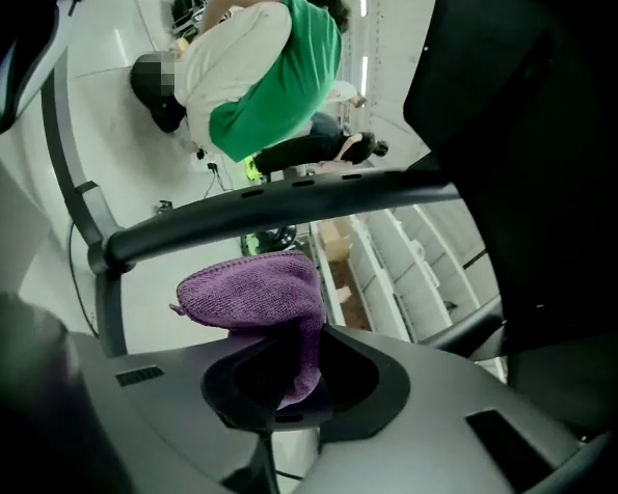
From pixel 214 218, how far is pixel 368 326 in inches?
71.03

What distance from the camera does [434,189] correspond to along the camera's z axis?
157 mm

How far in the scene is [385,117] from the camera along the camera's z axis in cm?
272.4

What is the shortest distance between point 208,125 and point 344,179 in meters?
0.49

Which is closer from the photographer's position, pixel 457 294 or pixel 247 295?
pixel 247 295

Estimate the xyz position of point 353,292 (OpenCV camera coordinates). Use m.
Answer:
(0.517, 0.527, 1.750)

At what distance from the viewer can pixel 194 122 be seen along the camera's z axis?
34.6 cm

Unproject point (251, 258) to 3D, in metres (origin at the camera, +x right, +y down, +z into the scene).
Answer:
(-0.037, 0.008, 0.100)

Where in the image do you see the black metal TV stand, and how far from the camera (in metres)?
(295, 201), 0.142 metres

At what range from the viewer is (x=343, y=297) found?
129.6 centimetres

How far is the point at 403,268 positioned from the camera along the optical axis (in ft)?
4.82

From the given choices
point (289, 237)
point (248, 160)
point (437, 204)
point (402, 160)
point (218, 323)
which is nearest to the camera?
point (218, 323)

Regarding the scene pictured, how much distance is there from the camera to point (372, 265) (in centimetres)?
127.4

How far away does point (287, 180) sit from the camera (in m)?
0.15

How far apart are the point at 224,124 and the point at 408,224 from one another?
212.2cm

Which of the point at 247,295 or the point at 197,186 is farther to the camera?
the point at 197,186

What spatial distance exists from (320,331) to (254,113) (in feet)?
1.83

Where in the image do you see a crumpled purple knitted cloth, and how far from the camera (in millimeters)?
(251, 290), 90 millimeters

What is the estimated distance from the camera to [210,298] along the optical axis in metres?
0.08
